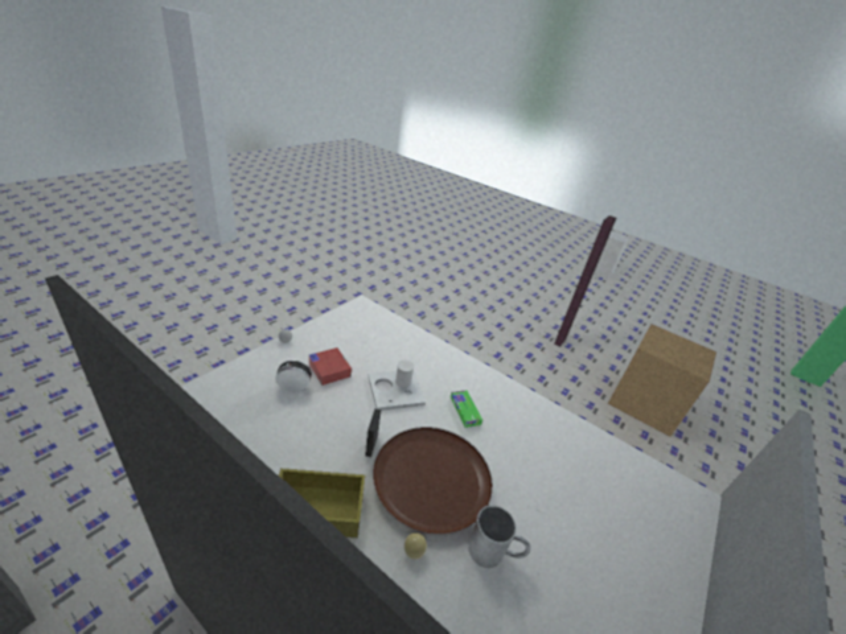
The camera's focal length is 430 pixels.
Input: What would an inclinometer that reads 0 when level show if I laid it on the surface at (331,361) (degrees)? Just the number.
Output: 0
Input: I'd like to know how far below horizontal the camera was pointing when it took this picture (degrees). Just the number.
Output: 34
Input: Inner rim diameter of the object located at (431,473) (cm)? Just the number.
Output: 26
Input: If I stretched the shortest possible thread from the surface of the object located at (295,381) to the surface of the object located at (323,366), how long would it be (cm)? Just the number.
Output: 2
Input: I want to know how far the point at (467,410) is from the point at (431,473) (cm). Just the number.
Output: 21
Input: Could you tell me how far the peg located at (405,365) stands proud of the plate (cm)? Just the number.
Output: 6
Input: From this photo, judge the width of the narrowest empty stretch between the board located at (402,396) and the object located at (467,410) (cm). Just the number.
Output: 8
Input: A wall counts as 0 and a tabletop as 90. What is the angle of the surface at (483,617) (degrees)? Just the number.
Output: 90
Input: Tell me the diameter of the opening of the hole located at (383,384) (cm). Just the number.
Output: 5
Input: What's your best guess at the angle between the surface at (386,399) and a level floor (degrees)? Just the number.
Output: 2
